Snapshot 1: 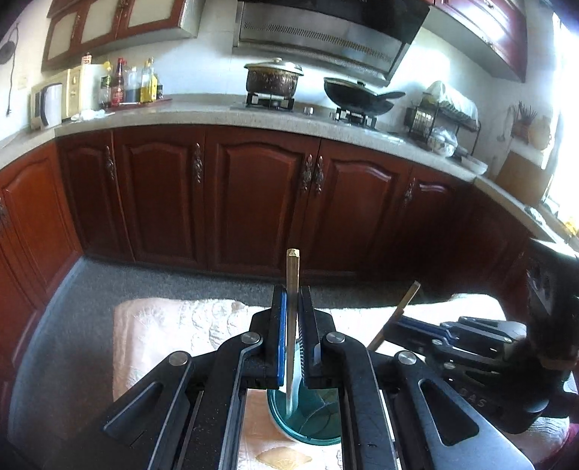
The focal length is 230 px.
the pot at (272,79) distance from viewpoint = 78.6 centimeters
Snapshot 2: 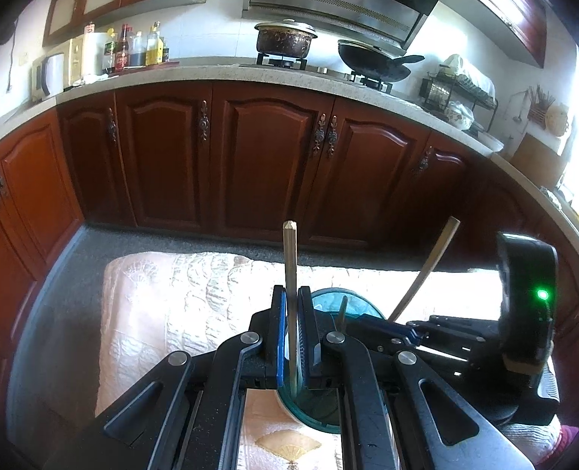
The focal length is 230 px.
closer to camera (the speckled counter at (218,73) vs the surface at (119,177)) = the speckled counter at (218,73)
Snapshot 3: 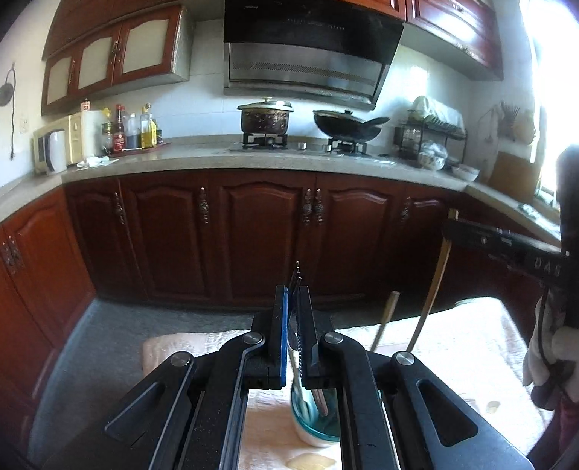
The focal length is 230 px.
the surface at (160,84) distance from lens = 104.0 centimeters
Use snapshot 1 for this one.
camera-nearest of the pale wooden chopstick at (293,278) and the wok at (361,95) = the pale wooden chopstick
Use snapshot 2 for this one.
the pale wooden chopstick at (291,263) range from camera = 10.7 centimeters
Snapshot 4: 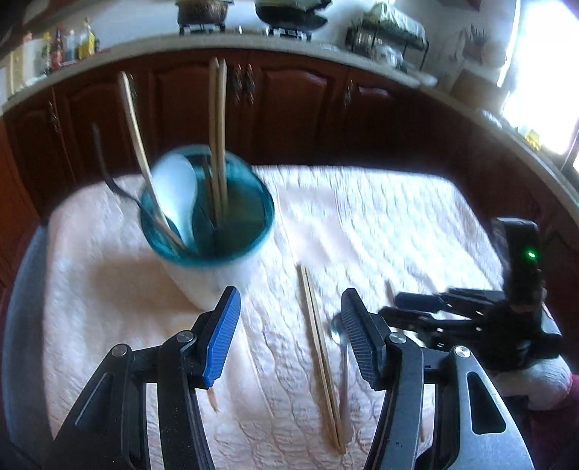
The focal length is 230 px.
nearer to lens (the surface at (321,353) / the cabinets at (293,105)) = the surface at (321,353)
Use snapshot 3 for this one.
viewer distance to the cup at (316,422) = 21.5 centimeters
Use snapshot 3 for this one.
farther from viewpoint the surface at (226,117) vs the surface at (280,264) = the surface at (226,117)
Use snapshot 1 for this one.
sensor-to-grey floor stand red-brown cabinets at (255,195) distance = 87.2 centimeters
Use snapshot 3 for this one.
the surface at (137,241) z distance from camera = 87.3 centimeters
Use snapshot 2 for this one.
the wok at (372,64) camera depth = 74.0 centimeters
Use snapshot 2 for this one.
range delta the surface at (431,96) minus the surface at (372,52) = 43.1 centimeters
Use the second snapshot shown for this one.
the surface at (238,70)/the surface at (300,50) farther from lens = the surface at (300,50)
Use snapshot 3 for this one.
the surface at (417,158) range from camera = 128.4 centimeters
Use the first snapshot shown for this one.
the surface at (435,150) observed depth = 104.1 centimeters
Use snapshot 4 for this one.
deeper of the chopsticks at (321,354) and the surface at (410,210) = the surface at (410,210)
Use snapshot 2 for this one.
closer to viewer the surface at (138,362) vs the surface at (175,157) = the surface at (138,362)
